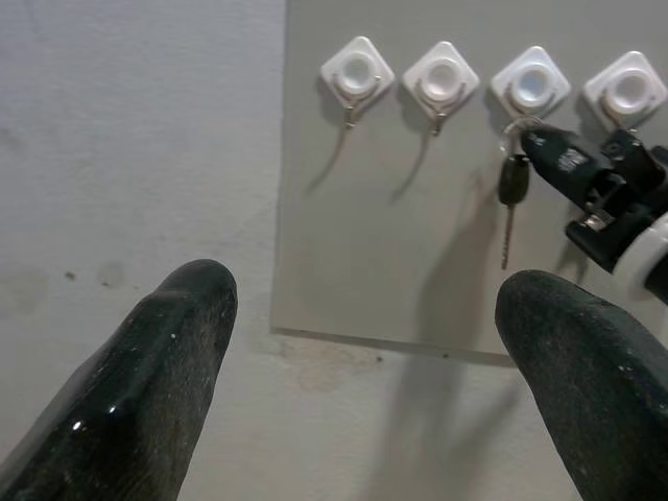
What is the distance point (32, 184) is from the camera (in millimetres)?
346

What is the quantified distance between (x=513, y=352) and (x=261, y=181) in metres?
0.26

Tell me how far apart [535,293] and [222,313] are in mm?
67

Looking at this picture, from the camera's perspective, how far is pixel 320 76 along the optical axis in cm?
30.6

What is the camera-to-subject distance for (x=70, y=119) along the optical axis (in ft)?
1.09

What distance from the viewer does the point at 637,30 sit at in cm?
28.1

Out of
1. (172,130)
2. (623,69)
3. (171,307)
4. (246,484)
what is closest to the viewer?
(171,307)

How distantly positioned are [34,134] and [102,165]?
0.198 feet

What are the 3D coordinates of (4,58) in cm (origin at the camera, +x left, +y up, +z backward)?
(25.9, 14.9, -32.8)

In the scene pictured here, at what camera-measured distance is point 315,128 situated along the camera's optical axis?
314 millimetres

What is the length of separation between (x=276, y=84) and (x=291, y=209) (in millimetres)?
93

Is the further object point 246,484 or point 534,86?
point 246,484

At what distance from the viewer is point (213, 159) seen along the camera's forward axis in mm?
328

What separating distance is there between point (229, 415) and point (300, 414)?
2.49 inches

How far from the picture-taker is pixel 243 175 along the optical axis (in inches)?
12.90

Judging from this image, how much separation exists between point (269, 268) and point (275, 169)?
7.8 centimetres

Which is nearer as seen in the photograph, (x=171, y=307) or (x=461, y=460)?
(x=171, y=307)

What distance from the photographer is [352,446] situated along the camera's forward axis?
0.37m

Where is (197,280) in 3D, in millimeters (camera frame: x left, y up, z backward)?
(29, -6, -88)

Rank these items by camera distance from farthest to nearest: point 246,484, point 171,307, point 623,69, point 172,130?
point 246,484 → point 172,130 → point 623,69 → point 171,307

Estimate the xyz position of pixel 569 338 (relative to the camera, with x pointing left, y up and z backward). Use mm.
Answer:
(-41, -16, -75)

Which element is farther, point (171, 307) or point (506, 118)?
point (506, 118)

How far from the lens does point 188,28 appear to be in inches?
12.22
